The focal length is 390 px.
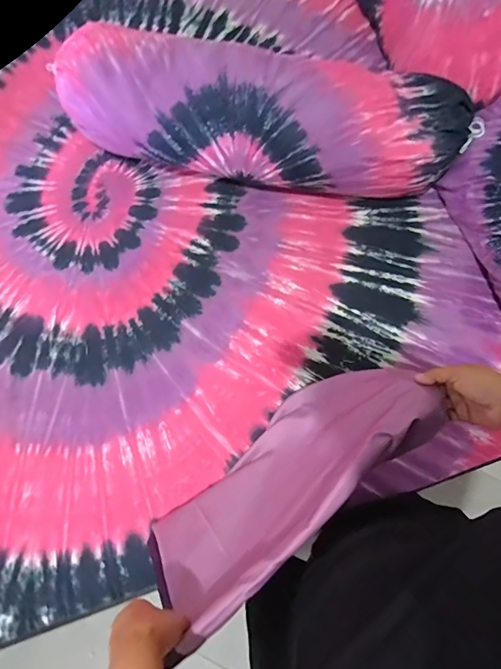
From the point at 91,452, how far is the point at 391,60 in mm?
1161

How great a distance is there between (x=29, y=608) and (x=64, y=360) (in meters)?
0.434

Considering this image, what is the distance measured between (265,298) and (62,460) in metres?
0.504

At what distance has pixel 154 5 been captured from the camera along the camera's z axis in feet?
3.491

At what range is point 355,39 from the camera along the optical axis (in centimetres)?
108.7

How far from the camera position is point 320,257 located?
86.6 centimetres

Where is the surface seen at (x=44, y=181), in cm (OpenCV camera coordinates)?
(-47.7, -35.5, 90.8)

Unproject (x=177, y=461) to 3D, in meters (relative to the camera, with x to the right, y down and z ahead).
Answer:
(-0.135, 0.236, 0.729)

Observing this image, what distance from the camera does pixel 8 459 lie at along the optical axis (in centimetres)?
72.7

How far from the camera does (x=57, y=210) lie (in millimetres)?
888

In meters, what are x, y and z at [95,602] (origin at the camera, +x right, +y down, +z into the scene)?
(-0.267, 0.462, 0.674)

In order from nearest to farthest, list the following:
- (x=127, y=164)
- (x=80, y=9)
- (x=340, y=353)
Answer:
(x=340, y=353)
(x=127, y=164)
(x=80, y=9)

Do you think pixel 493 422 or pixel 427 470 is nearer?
pixel 493 422

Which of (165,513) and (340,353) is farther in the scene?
(340,353)

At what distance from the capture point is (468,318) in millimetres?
836

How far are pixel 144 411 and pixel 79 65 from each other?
26.98 inches

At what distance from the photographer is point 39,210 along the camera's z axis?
2.914ft

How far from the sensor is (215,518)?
0.621 metres

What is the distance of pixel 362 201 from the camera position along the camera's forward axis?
91.8 cm

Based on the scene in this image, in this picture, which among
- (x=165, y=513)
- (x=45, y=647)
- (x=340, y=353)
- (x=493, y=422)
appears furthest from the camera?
(x=45, y=647)

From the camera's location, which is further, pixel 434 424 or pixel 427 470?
pixel 427 470

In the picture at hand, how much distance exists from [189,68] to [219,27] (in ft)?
1.417

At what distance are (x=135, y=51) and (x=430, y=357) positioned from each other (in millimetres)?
851
